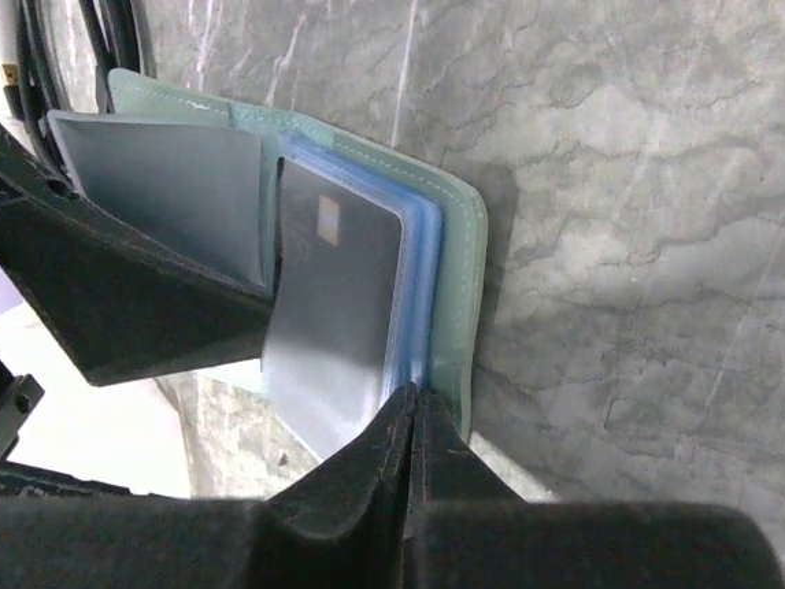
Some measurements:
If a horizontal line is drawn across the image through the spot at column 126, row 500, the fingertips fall above it.
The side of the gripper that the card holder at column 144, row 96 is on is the left.
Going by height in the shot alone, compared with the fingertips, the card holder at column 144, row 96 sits higher.
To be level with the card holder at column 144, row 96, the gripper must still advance 11.6 cm.
